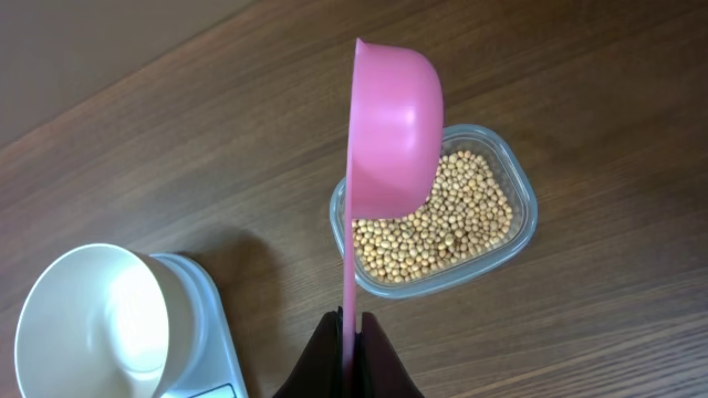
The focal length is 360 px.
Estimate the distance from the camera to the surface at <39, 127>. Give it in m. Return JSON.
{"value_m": 0.52}
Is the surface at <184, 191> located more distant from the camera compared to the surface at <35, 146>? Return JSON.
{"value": false}
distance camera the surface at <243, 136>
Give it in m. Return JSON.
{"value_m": 0.43}
